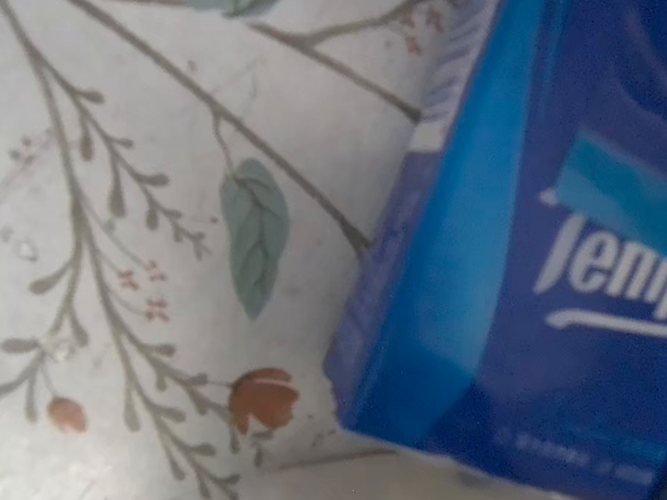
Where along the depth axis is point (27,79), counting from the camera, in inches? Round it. 3 in
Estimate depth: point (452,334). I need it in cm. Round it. 6 cm
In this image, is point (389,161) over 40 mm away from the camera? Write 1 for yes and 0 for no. 1
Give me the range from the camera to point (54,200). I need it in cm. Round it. 8 cm
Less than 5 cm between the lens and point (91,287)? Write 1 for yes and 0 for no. 0
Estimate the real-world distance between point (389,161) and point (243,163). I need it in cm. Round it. 2 cm
